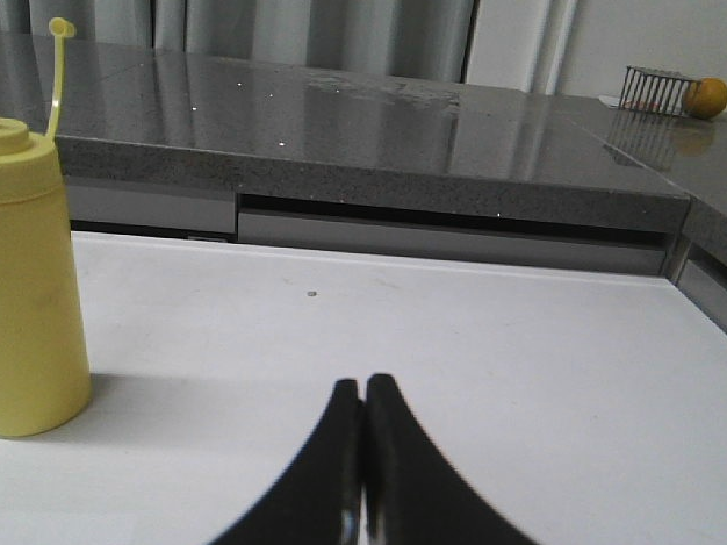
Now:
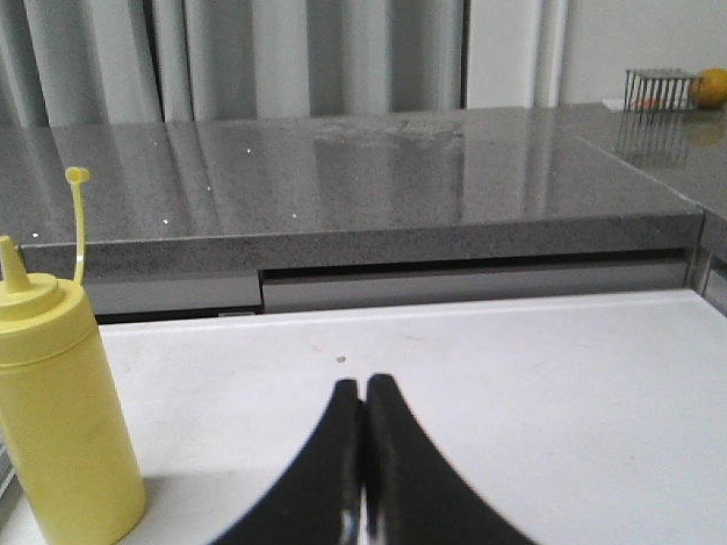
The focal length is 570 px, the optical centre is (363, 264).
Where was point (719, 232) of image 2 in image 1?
[703, 220]
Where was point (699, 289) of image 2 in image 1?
[673, 279]
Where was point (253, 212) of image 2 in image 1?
[239, 135]
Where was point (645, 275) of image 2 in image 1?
[623, 257]
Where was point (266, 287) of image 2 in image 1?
[242, 215]
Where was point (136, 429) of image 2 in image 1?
[88, 328]
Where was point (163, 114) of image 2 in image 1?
[153, 41]
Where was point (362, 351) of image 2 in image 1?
[335, 290]
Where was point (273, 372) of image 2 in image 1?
[240, 295]
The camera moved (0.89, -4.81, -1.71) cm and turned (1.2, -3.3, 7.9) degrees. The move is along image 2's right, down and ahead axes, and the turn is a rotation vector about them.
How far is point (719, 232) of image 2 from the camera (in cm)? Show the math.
Same point in image 1: (703, 220)
Lens distortion: small
With the camera's turn undone = (703, 220) rotated by (-1.2, 3.3, -7.9) degrees = (739, 180)
Shift in y = 180 - 232 = -52 px
Pixels from centre = 180 - 264 = -84 px
Depth = (focal length * move down - pixels from centre * move ahead) / shift = (570 * (-4.81) - (-84) * (-1.71)) / (-52) = (-2741.7 - 143.64) / (-52) = -2885.34 / (-52) = 55.5 cm
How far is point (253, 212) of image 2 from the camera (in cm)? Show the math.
Same point in image 1: (239, 135)
Lens distortion: small
With the camera's turn undone = (239, 135) rotated by (-1.2, 3.3, -7.9) degrees = (258, 165)
Shift in y = 165 - 212 = -47 px
Pixels from centre = 165 - 264 = -99 px
Depth = (focal length * move down - pixels from centre * move ahead) / shift = (570 * (-4.81) - (-99) * (-1.71)) / (-47) = (-2741.7 - 169.29) / (-47) = -2910.99 / (-47) = 61.9 cm
